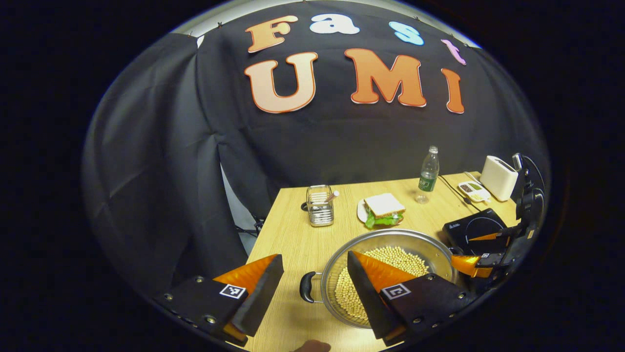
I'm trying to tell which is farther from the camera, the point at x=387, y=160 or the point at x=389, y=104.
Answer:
The point at x=387, y=160 is further.
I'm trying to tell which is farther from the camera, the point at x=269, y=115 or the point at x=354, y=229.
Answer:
The point at x=269, y=115 is further.
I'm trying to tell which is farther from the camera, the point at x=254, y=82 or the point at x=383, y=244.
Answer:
The point at x=254, y=82 is further.
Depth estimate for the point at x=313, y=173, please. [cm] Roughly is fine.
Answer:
Looks like 73 centimetres.
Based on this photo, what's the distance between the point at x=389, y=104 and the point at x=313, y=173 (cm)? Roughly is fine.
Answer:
Around 50 centimetres.
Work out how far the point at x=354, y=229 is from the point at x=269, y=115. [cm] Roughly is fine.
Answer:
Roughly 60 centimetres in a straight line.
